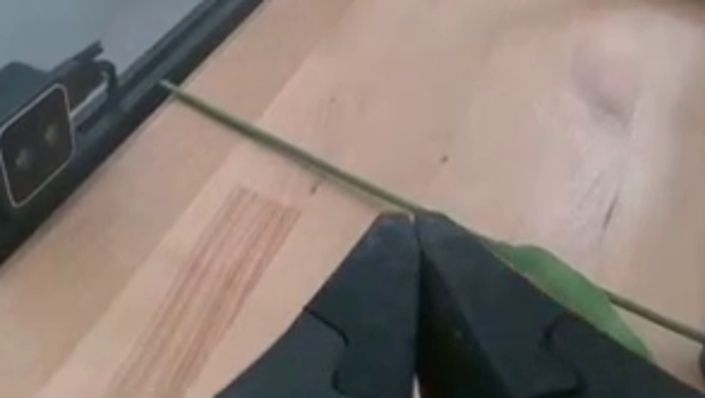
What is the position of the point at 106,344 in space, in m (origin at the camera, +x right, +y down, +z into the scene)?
(-0.093, 0.054, 0.300)

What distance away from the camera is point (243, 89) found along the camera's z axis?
0.414m

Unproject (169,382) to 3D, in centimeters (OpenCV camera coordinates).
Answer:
(-6.8, 6.7, 29.4)

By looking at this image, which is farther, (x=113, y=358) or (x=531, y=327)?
(x=113, y=358)

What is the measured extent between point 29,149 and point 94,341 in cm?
8.0

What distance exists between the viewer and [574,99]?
45.9 centimetres

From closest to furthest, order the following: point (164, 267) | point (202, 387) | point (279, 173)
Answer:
point (202, 387)
point (164, 267)
point (279, 173)

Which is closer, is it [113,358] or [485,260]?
[485,260]

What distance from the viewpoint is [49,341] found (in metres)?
0.297

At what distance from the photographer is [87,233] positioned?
334 millimetres

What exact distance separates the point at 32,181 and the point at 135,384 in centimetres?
9.5

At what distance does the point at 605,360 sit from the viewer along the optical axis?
6.8 centimetres

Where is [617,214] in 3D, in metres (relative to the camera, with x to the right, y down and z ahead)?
(0.134, 0.007, 0.400)

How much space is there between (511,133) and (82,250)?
231mm

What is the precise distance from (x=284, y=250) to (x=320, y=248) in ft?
0.053

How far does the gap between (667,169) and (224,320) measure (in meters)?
0.259

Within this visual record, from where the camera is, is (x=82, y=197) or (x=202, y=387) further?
(x=82, y=197)

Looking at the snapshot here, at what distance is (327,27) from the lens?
466mm

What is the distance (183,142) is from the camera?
379 mm

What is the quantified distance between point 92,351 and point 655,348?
234 millimetres

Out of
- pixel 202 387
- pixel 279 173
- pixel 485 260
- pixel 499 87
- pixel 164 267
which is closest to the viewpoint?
pixel 485 260

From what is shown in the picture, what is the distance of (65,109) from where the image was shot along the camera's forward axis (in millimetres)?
323

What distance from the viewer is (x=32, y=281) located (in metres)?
0.313
